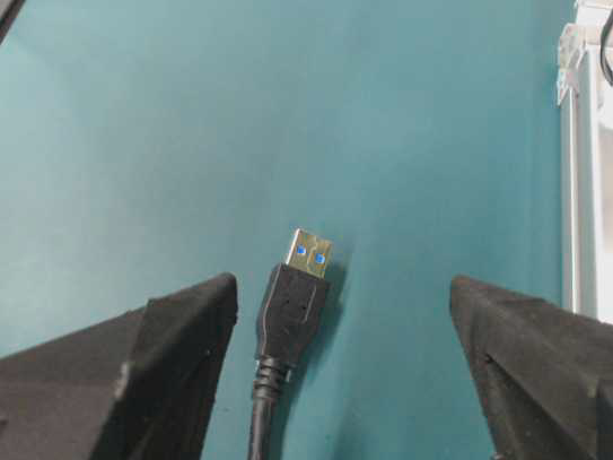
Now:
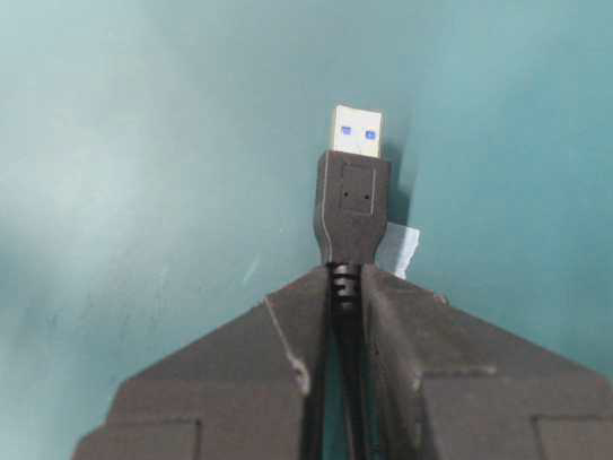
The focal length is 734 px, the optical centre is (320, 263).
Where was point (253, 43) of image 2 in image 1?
[182, 220]
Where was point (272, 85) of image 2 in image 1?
[195, 251]
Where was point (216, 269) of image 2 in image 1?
hidden
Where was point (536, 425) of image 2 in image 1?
on the gripper
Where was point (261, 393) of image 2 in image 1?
on the gripper
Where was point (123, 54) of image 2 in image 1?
[80, 226]
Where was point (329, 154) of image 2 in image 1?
moved
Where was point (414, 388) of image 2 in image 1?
on the gripper
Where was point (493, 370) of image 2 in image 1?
on the gripper
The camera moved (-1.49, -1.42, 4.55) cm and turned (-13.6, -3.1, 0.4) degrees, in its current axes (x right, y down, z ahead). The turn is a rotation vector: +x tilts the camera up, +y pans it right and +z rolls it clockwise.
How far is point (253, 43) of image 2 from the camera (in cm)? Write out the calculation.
Match in image 1: (182, 220)
Lens distortion: small
Without the rotation = (182, 220) rotated by (13.6, 3.1, -0.4) degrees = (217, 41)
Parallax in x = 217 - 253 = -36 px
Pixels from centre = 217 - 320 = -103 px
Depth = (focal length · move right - pixels from centre · move ahead) / parallax = (734 · (-1.49) - (-103) · 4.55) / (-36) = (-1093.66 - (-468.65)) / (-36) = -625.01 / (-36) = 17.4 cm
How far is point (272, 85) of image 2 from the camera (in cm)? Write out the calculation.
Match in image 1: (195, 251)
Lens distortion: small
Without the rotation = (195, 251) rotated by (13.6, 3.1, -0.4) degrees = (232, 74)
Parallax in x = 232 - 272 = -40 px
Pixels from centre = 232 - 320 = -88 px
Depth = (focal length · move right - pixels from centre · move ahead) / parallax = (734 · (-1.49) - (-88) · 4.55) / (-40) = (-1093.66 - (-400.4)) / (-40) = -693.26 / (-40) = 17.3 cm
